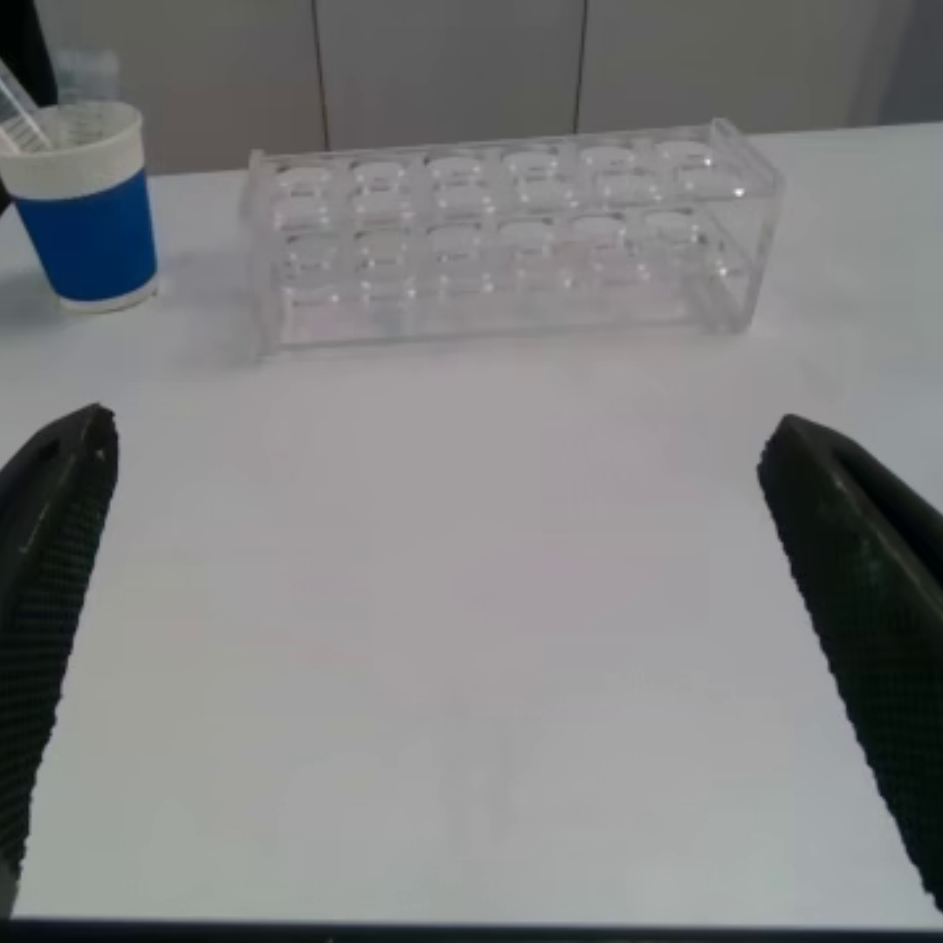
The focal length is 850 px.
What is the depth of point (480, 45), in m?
1.26
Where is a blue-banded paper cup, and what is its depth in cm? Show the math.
Location: (74, 187)
Edges: (67, 147), (111, 309)
Span in the image = √((111 − 67)² + (309 − 147)²) = 168 px
Actual span ≈ 8.7 cm
Distance from the camera = focal length × actual span ÷ span in the image = 850 × 8.7 ÷ 168 = 44.0 cm
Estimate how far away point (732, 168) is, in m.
0.39
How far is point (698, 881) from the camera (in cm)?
21.4
